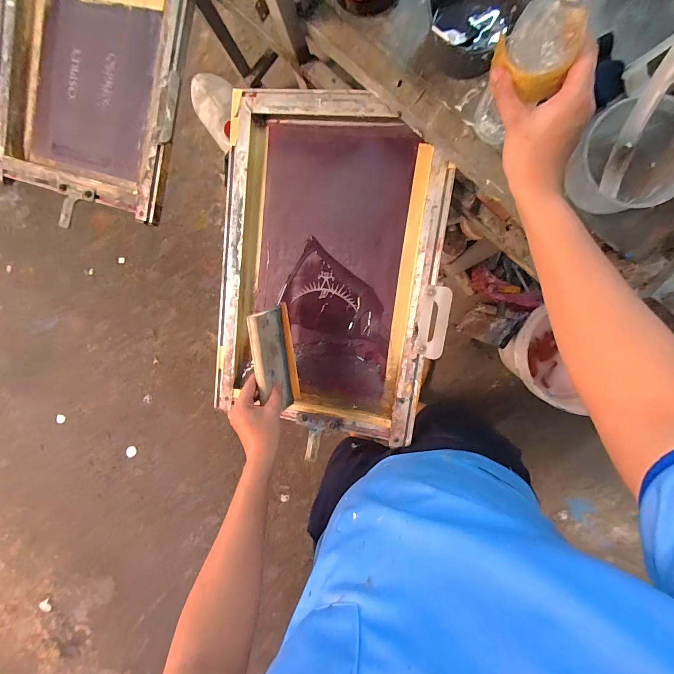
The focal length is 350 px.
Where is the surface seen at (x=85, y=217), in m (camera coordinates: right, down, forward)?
(-0.956, -0.453, 1.324)

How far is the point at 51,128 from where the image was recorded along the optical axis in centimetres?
68.6

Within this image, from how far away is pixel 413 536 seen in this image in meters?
0.30

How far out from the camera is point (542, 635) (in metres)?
0.19

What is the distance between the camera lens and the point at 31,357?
5.044 ft

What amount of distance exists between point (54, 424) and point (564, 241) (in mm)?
1933

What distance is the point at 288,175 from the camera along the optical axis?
630mm

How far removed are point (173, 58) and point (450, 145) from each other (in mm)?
501

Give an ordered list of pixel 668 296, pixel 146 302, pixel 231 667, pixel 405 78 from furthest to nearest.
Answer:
pixel 146 302
pixel 405 78
pixel 668 296
pixel 231 667

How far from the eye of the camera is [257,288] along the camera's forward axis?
68.1 cm

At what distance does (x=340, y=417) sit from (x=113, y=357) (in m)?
1.28

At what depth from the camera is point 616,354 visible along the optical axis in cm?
30.3

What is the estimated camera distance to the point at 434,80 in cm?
46.0

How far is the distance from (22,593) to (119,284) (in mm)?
1511

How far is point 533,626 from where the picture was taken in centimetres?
19.6

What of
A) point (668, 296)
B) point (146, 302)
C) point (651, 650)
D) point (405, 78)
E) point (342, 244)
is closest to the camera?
point (651, 650)

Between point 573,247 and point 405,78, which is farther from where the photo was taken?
point 405,78

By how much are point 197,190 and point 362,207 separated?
0.97 m

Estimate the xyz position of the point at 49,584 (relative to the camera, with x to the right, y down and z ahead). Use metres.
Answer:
(-1.283, 1.105, 1.553)

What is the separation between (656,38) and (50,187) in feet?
3.22

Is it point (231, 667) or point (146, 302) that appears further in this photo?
point (146, 302)

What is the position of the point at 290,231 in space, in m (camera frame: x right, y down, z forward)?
(-0.088, -0.197, 0.653)
